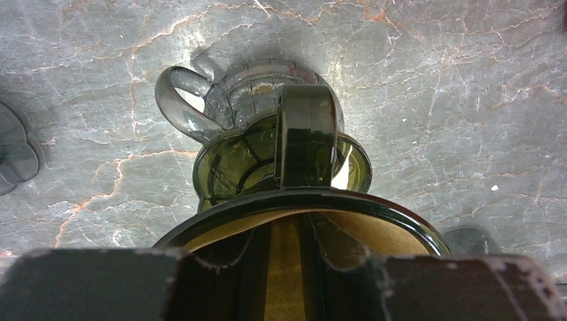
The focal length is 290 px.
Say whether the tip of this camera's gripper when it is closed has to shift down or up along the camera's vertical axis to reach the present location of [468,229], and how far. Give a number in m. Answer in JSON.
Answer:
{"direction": "down", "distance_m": 0.057}

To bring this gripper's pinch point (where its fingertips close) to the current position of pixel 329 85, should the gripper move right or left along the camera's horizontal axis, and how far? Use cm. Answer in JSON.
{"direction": "right", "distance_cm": 3.5}

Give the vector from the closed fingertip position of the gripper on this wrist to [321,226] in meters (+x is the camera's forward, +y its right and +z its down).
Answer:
(-0.054, 0.013, 0.003)

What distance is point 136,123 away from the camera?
0.231 metres

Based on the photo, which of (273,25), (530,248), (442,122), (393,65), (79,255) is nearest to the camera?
(79,255)

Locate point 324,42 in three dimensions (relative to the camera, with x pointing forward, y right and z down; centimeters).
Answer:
(21.4, 2.7, -8.8)

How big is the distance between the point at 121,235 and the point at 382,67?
28.7 centimetres

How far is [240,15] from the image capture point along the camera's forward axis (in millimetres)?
200

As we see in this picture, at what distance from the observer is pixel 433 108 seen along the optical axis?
0.808ft

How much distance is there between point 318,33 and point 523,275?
0.681 ft

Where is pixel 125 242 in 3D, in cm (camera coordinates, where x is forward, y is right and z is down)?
(28.8, -16.3, 8.2)

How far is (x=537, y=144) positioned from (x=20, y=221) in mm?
492

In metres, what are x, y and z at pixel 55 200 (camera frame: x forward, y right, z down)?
(0.258, -0.211, 0.036)

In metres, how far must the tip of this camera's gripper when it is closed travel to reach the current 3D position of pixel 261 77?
0.105

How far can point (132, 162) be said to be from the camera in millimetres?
247

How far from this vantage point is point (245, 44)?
210 mm

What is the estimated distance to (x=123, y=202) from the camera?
0.871 ft

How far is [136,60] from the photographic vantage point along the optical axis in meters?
0.209

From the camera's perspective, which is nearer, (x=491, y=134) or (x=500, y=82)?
(x=500, y=82)

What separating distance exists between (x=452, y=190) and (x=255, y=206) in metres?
0.264

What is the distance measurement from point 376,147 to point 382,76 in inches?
2.48

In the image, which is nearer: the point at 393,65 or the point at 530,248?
the point at 393,65

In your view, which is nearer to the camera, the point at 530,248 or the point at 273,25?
the point at 273,25

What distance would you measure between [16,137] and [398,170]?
31.6cm

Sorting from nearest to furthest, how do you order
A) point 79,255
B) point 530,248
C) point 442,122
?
point 79,255 → point 442,122 → point 530,248

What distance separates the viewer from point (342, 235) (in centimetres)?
8.7

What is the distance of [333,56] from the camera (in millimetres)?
219
